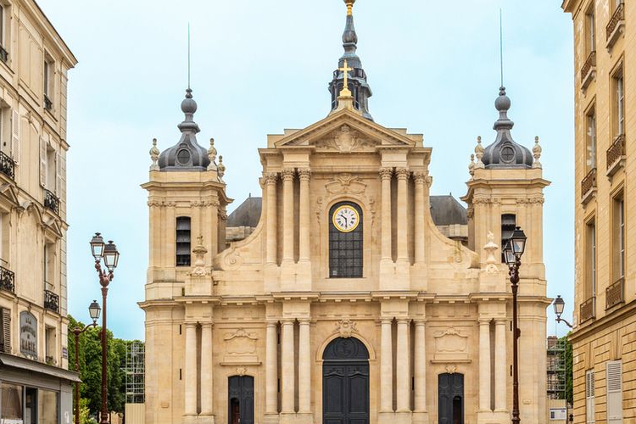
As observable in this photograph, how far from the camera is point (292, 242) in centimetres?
6969

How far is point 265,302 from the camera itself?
229 feet

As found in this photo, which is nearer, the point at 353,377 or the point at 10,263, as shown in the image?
the point at 10,263

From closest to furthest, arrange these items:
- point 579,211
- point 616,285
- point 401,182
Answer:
point 616,285, point 579,211, point 401,182

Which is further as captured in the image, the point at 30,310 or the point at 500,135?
the point at 500,135

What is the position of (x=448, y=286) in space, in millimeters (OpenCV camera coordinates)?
(6789, 3870, 70206)

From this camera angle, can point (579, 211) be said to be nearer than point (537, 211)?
Yes

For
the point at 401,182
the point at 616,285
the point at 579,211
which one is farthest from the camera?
the point at 401,182

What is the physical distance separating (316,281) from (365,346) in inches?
165

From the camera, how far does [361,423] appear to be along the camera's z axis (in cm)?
6966

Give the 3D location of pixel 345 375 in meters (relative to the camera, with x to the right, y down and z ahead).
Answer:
(1.43, 8.49, 70.03)

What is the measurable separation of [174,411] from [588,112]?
1669 inches

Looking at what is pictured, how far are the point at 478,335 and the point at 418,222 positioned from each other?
6608mm

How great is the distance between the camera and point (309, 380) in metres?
68.8

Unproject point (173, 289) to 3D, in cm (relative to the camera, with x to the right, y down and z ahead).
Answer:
(-776, 417, 7226)

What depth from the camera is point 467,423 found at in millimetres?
68918

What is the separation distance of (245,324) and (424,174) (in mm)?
12240

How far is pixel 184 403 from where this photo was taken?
70.0 meters

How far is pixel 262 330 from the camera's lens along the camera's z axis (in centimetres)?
7052

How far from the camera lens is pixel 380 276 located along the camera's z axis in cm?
6920

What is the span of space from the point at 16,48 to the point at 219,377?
130 feet

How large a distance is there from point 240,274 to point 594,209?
41.0 meters

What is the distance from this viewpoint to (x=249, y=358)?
70.3m
